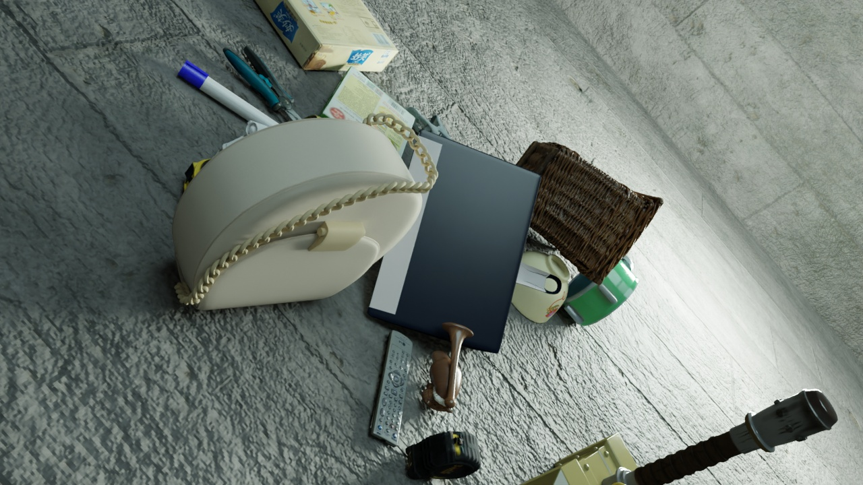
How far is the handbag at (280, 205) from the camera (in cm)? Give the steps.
Endpoints: (176, 210), (432, 185)
Physical size ≈ 23.5 cm
Apparent size = sqrt((432 - 176)^2 + (210 - 185)^2) = 257 px
Focal length ≈ 620 px
Depth = focal length * physical size / apparent size = 620 * 23.5 / 257 = 56.7 cm
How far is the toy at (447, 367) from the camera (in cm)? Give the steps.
Endpoints: (457, 324), (435, 410)
Physical size ≈ 10.1 cm
Apparent size = sqrt((457 - 435)^2 + (410 - 324)^2) = 89 px
Depth = focal length * physical size / apparent size = 620 * 10.1 / 89 = 70.4 cm
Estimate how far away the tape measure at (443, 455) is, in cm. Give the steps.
Endpoints: (406, 457), (480, 454)
Physical size ≈ 7.6 cm
Apparent size = sqrt((480 - 406)^2 + (457 - 454)^2) = 74 px
Depth = focal length * physical size / apparent size = 620 * 7.6 / 74 = 63.7 cm
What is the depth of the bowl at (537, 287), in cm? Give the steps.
Endpoints: (550, 254), (534, 322)
Physical size ≈ 11.0 cm
Apparent size = sqrt((550 - 534)^2 + (322 - 254)^2) = 70 px
Depth = focal length * physical size / apparent size = 620 * 11.0 / 70 = 97.4 cm
